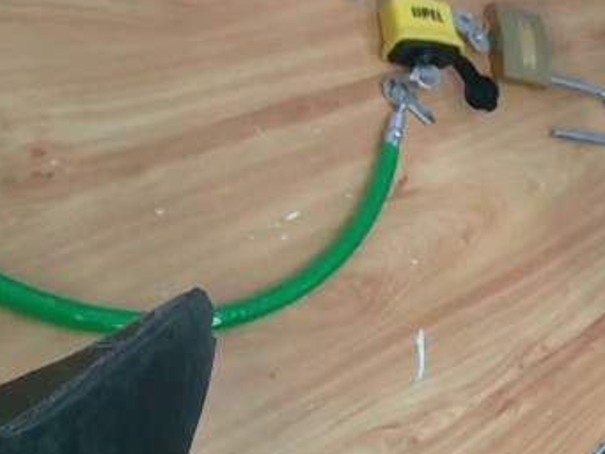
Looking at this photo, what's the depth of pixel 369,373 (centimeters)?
41 cm.
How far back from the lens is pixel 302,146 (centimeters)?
43 cm.
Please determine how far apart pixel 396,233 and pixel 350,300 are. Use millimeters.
53 mm.
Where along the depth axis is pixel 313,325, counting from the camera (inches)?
16 in.
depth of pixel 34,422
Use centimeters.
9 cm.
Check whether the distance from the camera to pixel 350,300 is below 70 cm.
Yes.
